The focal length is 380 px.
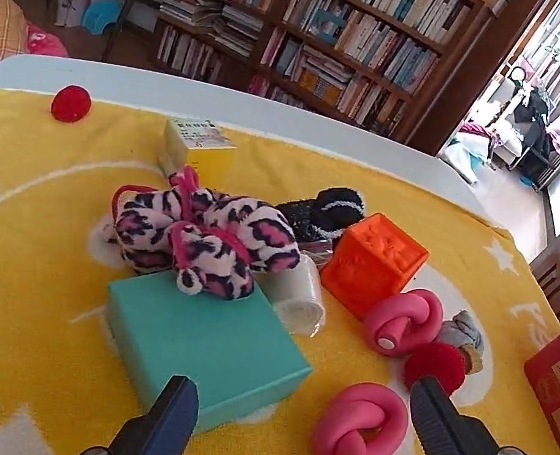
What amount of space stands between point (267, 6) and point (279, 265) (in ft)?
6.074

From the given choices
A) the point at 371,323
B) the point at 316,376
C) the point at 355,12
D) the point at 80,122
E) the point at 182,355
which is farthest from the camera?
the point at 355,12

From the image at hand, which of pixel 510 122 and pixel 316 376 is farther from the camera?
pixel 510 122

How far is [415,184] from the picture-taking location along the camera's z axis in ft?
1.535

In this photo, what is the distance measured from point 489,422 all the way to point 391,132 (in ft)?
4.821

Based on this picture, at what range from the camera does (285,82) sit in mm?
1737

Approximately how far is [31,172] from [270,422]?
26.0 cm

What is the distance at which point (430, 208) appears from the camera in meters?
0.454

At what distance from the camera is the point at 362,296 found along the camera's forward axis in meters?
0.259

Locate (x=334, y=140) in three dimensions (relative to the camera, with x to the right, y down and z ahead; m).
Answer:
(0.075, -0.125, 0.521)

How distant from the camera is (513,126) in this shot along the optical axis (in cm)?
368.7

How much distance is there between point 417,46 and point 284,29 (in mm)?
629

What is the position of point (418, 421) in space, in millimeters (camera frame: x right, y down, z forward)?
(41, 57, 97)

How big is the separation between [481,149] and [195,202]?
3.341 m

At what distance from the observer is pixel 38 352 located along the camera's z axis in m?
0.162

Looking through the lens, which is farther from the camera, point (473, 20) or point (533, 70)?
point (533, 70)

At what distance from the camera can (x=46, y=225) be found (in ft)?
0.740

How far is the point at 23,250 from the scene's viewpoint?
0.668 ft

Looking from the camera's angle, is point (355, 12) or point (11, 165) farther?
point (355, 12)

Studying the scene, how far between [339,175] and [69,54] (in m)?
2.299

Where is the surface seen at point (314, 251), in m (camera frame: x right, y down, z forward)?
(0.023, 0.016, 0.249)

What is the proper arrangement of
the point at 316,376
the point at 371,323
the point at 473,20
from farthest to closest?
the point at 473,20, the point at 371,323, the point at 316,376

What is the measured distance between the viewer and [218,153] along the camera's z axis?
0.292 m
